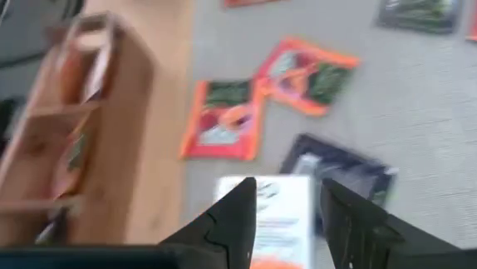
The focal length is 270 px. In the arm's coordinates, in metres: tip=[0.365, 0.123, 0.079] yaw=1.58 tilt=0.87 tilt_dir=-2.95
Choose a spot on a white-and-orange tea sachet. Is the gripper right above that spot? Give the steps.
White-and-orange tea sachet: at (278, 229)
Where the gripper would land: (303, 226)
Error right in the picture ≈ -0.015 m
Error up in the picture ≈ -0.002 m
Picture right, in the arm's axes = (cos(yaw), sin(yaw)) = (cos(1.58), sin(1.58)) = (-0.009, 1.000)
Picture up, in the arm's axes = (-sin(yaw), cos(yaw)) = (-1.000, -0.009)
Move = error right * picture right + error up * picture up = -0.015 * (-0.009, 1.000) + (-0.002) * (-1.000, -0.009) = (0.002, -0.015) m
New position = tip + move = (0.365, 0.123) + (0.002, -0.015) = (0.367, 0.108) m
Distance to move = sqrt(0.002^2 + (-0.015)^2) = 0.015 m
Lined up (within 0.02 m)? 0.015 < 0.02, so yes
